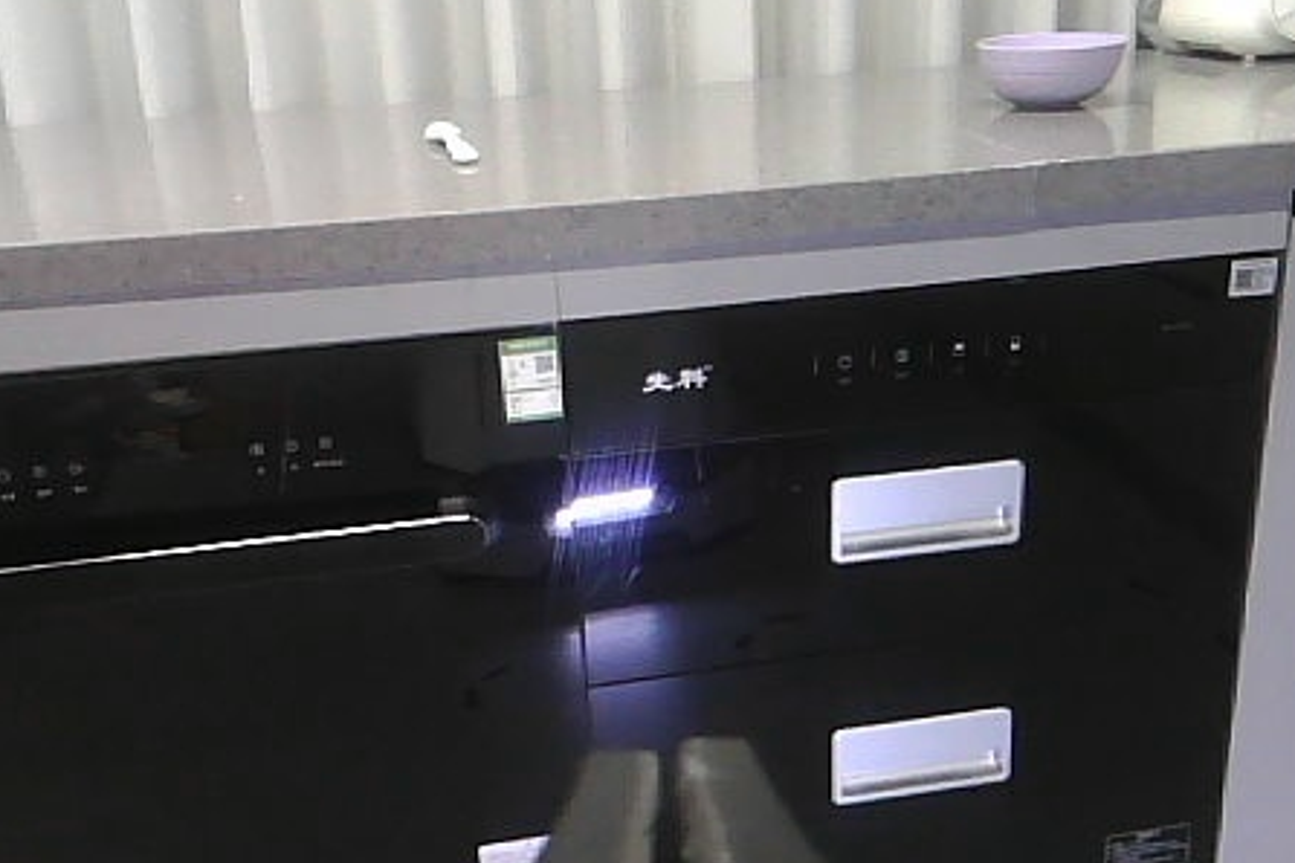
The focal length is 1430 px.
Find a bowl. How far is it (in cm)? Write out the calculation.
Location: (1053, 65)
Edges: (983, 69), (1116, 69)
Span in pixels = 1116 − 983 = 133 px
Actual span ≈ 11.4 cm
Depth = focal length × actual span / span in pixels = 1430 × 11.4 / 133 = 122.6 cm
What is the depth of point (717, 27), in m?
1.62
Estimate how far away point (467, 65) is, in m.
1.61
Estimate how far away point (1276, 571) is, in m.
1.26
